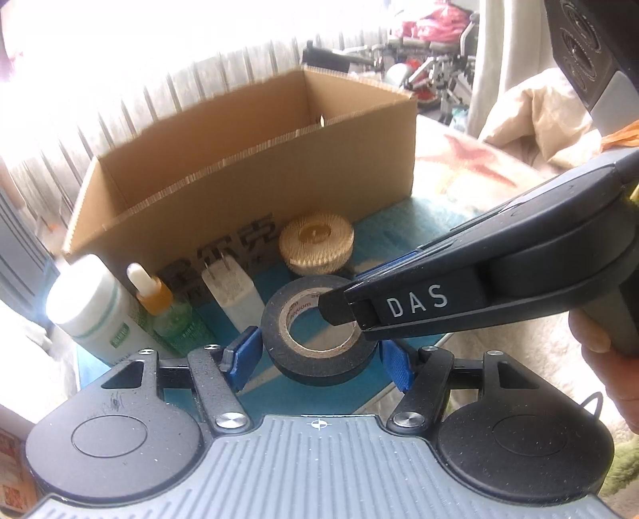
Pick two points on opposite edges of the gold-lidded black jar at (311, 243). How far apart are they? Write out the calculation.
True size: about 5.6 cm
Opposite edges: (278, 246), (354, 241)
Size in the image = sqrt((354 - 278)^2 + (246 - 241)^2) = 76 px
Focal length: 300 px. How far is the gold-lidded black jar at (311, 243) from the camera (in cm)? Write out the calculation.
Distance from the camera = focal length * true size / size in the image = 300 * 5.6 / 76 = 22.1 cm
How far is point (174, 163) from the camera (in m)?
0.354
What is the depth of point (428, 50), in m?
0.982
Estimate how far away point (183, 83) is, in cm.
127.6
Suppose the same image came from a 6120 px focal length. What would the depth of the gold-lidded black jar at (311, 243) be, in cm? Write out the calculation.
Distance from the camera = focal length * true size / size in the image = 6120 * 5.6 / 76 = 450.9 cm
